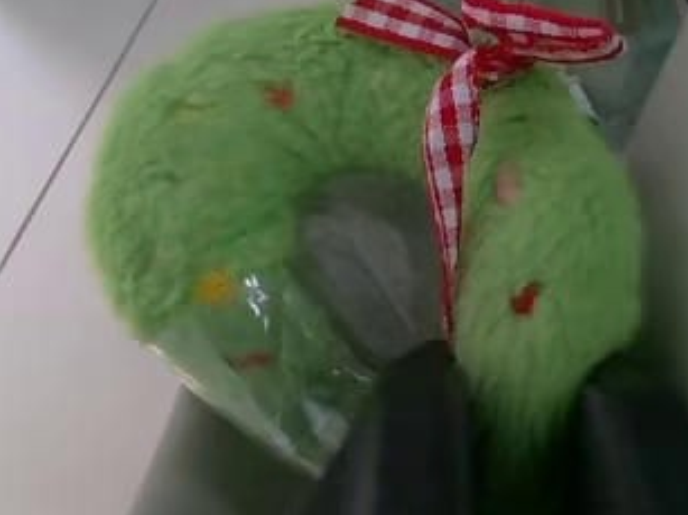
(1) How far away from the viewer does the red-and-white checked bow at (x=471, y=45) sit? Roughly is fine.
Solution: 9cm
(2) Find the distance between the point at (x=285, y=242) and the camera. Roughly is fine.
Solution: 10cm
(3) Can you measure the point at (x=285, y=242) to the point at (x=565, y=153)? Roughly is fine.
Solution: 3cm
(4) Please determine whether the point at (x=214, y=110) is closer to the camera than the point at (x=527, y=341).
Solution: No
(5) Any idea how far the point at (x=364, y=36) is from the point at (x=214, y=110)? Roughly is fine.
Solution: 2cm
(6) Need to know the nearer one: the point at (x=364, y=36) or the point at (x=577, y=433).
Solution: The point at (x=577, y=433)
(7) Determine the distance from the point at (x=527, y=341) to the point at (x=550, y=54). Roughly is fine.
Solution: 3cm
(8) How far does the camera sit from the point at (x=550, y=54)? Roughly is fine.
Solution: 9cm
